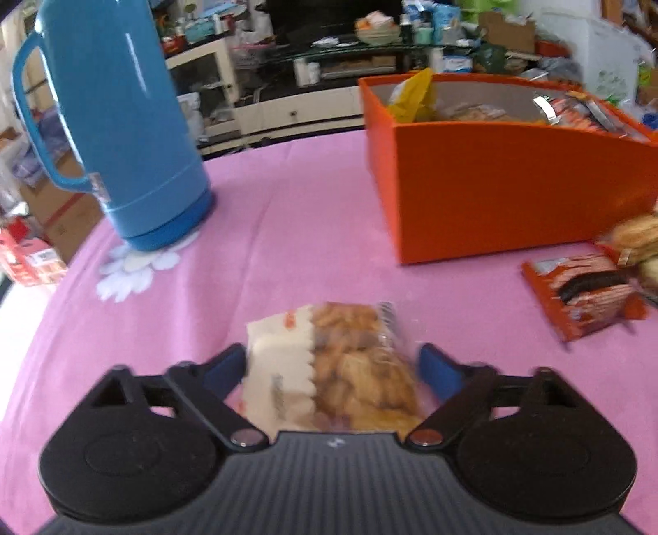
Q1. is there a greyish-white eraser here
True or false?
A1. False

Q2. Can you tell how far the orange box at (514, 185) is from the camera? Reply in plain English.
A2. The orange box at (514, 185) lies at roughly 6.5 in from the camera.

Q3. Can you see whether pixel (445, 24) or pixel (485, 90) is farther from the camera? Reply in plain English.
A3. Depth comparison of pixel (445, 24) and pixel (485, 90): the farther is pixel (445, 24).

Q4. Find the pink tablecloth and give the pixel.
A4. (288, 231)

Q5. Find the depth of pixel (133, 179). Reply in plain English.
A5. The range from the camera to pixel (133, 179) is 9.1 in.

